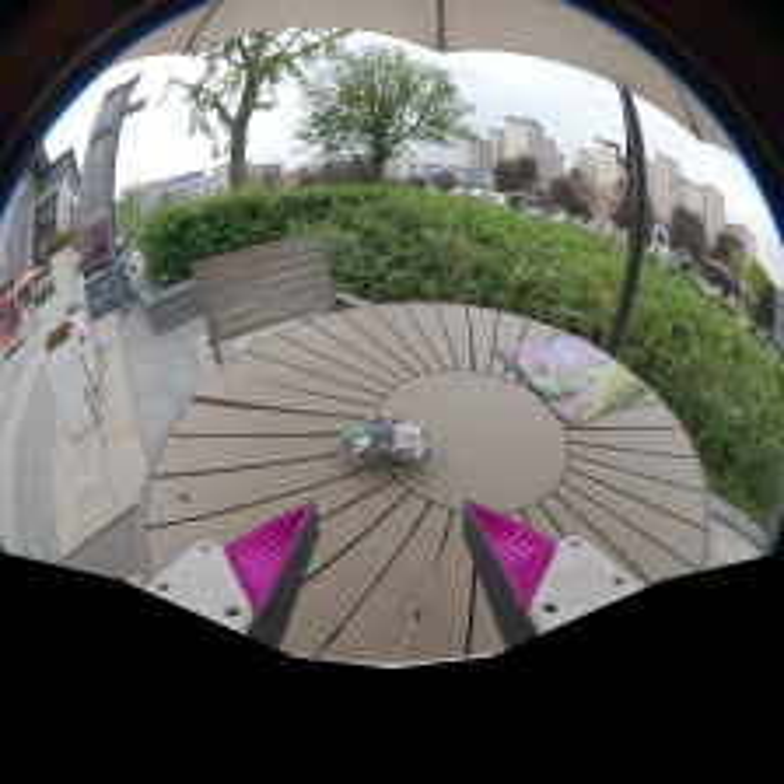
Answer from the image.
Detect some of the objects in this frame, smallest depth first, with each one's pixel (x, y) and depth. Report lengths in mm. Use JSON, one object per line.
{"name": "computer mouse", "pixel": [383, 442], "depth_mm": 309}
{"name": "colorful mouse pad", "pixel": [572, 376], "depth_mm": 466}
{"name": "brown slatted chair", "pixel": [246, 292], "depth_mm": 927}

